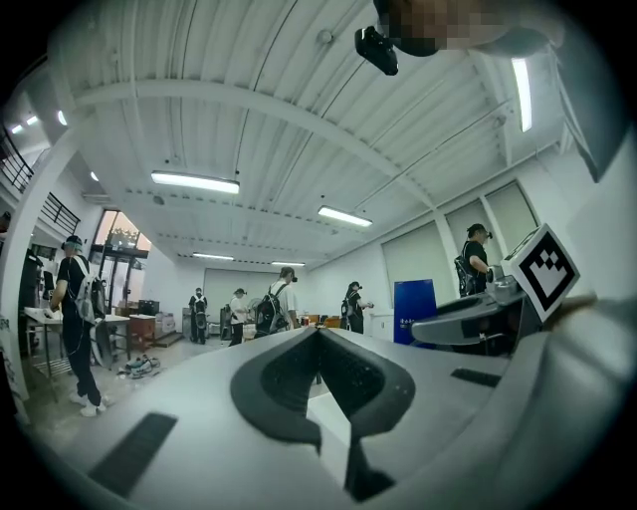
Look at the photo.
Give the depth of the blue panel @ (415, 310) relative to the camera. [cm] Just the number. 16
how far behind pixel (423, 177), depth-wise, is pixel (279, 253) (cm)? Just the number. 281
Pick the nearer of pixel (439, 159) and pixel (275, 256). pixel (439, 159)
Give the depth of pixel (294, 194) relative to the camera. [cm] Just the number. 253
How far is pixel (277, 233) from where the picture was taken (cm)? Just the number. 392
